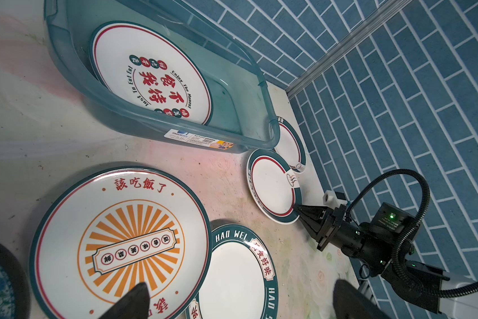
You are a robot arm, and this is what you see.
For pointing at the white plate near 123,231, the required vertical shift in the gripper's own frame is down.
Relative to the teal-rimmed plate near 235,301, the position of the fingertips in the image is higher.
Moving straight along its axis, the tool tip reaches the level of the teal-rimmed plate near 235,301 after 4.8 inches.
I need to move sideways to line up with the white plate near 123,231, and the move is 5.7 inches left.
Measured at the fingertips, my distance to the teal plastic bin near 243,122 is 16.7 inches.
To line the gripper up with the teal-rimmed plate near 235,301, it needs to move 0.4 inches left.
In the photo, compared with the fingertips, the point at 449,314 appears lower.
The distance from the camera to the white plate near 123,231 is 9.1 inches.
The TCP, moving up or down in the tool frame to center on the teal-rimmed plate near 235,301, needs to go 8.5 inches down.
